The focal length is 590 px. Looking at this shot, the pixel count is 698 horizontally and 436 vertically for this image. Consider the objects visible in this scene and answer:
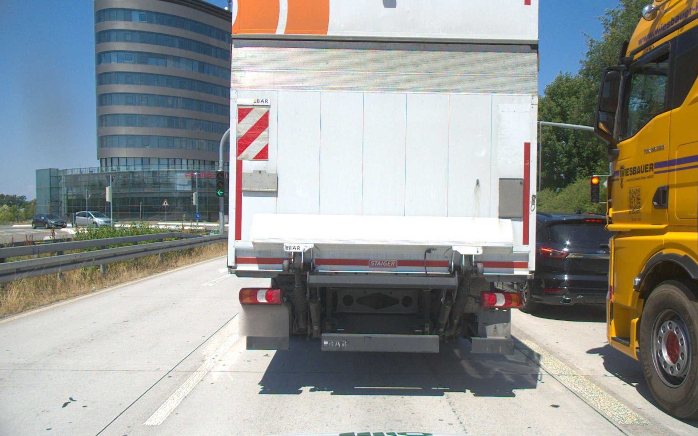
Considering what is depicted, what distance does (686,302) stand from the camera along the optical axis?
14.9 ft

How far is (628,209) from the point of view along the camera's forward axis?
18.6ft

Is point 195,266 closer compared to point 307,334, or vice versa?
point 307,334

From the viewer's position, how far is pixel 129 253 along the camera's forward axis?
14786 mm

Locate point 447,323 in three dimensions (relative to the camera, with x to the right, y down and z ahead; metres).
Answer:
(0.79, 0.89, 5.02)

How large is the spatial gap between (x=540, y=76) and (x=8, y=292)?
8928 millimetres

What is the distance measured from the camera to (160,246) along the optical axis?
16.9m

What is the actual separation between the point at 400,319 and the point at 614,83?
117 inches

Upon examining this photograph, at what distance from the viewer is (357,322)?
529 cm

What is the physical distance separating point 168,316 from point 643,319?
21.2ft

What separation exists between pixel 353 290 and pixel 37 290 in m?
7.91

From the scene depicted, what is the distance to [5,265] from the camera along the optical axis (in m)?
9.88

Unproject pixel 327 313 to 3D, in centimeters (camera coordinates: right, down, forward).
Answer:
(-23, 81, 502)

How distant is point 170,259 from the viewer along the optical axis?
59.0 ft

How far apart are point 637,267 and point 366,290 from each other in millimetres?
2504

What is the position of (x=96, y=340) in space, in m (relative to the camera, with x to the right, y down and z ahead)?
(-3.16, 1.46, 7.18)

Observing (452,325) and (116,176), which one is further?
(116,176)

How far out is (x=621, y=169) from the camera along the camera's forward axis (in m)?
5.81

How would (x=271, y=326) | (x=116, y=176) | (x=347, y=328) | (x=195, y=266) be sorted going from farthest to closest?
(x=116, y=176) → (x=195, y=266) → (x=347, y=328) → (x=271, y=326)

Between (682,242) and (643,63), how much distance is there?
1.84 meters

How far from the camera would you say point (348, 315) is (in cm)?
532

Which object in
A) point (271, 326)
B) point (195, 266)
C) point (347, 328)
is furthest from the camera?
point (195, 266)

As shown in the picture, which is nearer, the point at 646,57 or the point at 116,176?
the point at 646,57
